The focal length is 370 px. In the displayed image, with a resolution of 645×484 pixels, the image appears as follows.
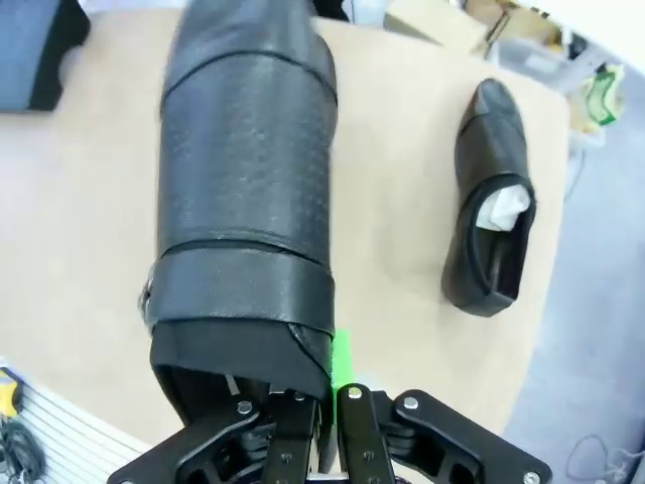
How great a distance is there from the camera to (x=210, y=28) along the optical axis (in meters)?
0.119

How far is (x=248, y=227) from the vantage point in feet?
0.339

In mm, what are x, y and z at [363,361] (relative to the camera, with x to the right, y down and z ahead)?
(45, 123, 387)

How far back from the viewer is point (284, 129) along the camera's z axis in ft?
0.368

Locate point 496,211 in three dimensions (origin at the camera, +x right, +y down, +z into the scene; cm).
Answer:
(16.7, -3.6, 32.3)

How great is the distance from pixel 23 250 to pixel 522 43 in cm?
171.7

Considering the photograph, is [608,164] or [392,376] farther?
[608,164]

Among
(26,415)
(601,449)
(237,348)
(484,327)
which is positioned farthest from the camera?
(601,449)

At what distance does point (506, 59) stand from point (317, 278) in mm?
1628

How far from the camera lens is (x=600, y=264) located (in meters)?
1.245

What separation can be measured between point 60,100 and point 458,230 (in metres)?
0.581

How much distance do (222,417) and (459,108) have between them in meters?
0.422

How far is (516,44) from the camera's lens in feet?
3.940

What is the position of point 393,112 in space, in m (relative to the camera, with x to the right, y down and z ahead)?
(0.083, -0.159, 0.402)

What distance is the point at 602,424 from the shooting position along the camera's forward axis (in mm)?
1182

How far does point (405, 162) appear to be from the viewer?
397 mm

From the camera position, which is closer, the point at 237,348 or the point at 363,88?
the point at 237,348

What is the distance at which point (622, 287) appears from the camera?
1232mm

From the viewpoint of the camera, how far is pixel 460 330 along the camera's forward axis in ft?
1.256

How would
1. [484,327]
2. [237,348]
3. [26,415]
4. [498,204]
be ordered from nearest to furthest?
[237,348]
[498,204]
[484,327]
[26,415]

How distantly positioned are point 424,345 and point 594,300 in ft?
4.418

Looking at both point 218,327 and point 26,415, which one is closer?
point 218,327

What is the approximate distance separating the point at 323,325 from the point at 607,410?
1840mm
